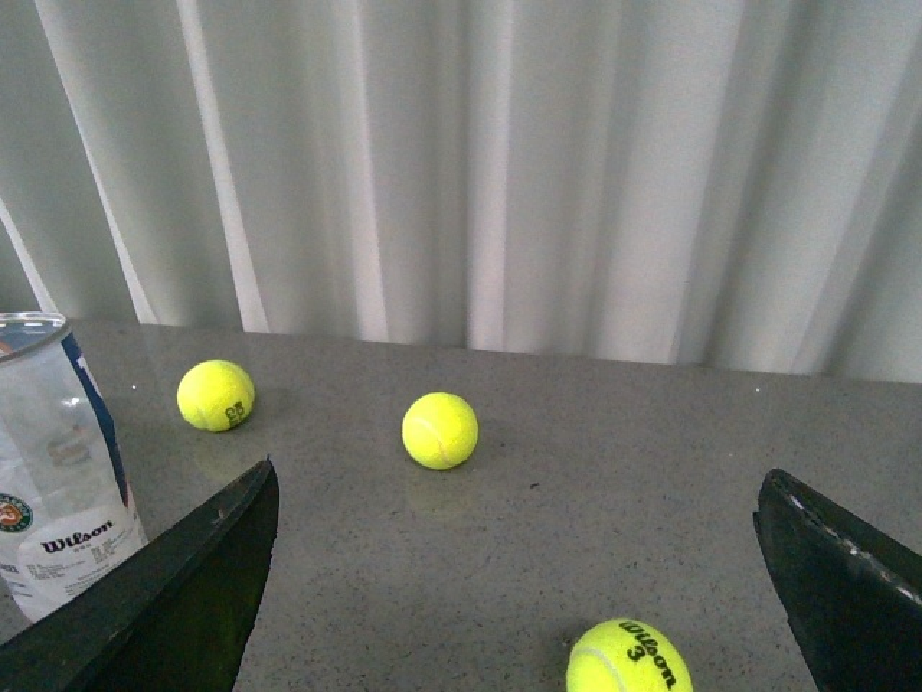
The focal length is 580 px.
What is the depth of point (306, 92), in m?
0.606
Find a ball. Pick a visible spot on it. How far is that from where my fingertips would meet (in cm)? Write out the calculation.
Where the fingertips would meet: pixel (506, 482), depth: about 10.0 cm
Ball: pixel (631, 659), depth: about 30.0 cm
Forward = object depth - fingertip depth = 30.0 - 10.0 = 20.0 cm
Right of the fingertips: about 8.2 cm
Down from the fingertips: about 13.9 cm
Straight-line distance = sqrt(forward^2 + right^2 + down^2) = sqrt(20.0^2 + 8.2^2 + 13.9^2) = 25.7 cm
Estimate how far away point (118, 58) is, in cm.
59.4
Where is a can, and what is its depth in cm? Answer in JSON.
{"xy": [56, 463], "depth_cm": 28.9}
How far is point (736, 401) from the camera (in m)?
0.630
